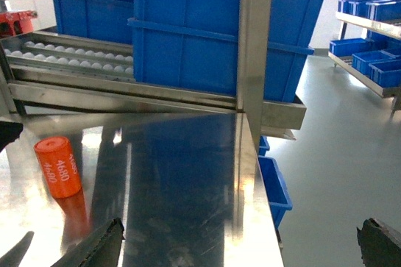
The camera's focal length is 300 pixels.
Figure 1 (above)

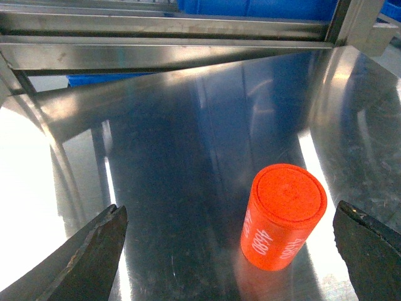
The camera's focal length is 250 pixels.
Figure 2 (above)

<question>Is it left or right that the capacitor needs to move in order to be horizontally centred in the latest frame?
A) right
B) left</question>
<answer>B</answer>
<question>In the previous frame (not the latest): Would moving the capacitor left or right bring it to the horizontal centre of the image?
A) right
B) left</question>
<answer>A</answer>
